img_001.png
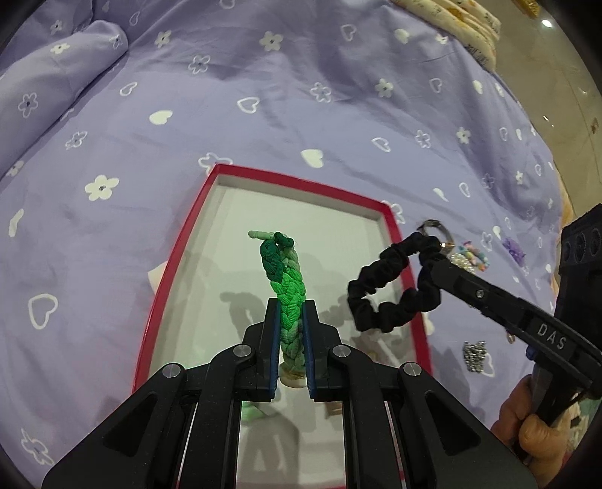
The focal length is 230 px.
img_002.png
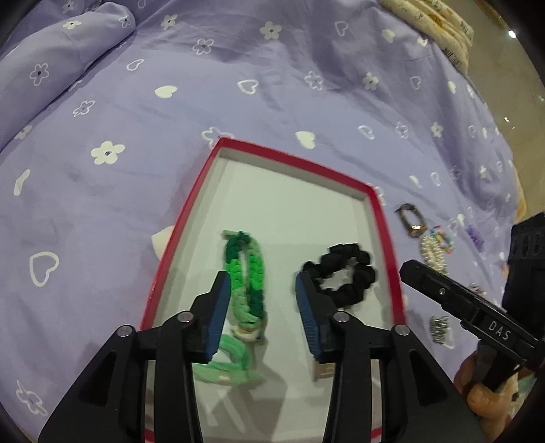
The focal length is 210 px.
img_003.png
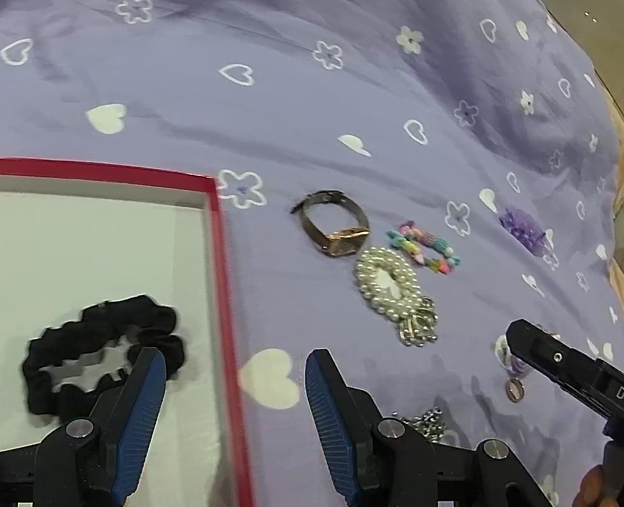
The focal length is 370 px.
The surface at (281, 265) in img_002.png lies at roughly 18.5 centimeters from the camera.
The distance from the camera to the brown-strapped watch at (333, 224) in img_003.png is 30.5 centimeters.
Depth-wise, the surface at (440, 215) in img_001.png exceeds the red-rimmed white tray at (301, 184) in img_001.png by 7.0 centimeters.
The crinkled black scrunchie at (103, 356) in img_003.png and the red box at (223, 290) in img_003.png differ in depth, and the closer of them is the crinkled black scrunchie.
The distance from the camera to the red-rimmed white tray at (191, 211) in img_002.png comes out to 17.6 centimeters.
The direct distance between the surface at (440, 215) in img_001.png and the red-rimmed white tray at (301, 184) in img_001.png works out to 24.5 centimeters.
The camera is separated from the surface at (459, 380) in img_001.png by 17.1 centimeters.
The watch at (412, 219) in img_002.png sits 28.5 centimeters from the camera.
